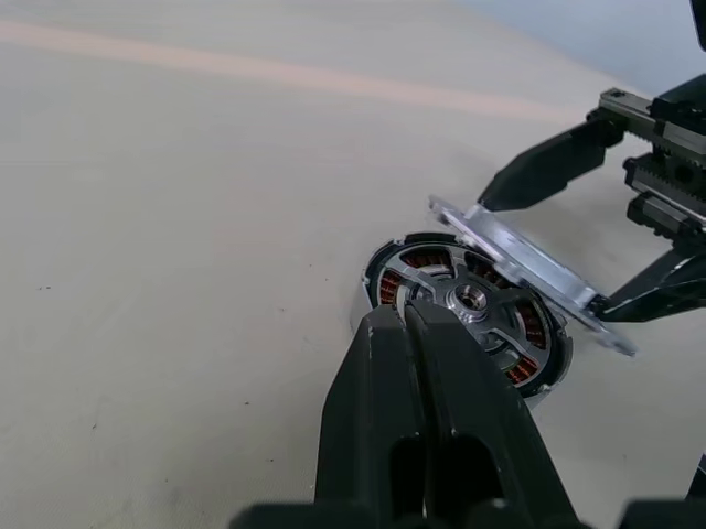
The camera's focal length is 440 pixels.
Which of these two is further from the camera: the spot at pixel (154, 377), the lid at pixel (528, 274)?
The lid at pixel (528, 274).

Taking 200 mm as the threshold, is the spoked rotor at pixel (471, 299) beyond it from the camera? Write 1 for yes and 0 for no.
0

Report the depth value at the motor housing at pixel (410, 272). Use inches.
6 in.

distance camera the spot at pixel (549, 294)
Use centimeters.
16 cm.

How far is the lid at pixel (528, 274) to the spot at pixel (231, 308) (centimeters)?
11 cm.

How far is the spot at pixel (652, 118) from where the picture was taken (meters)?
0.17 m.

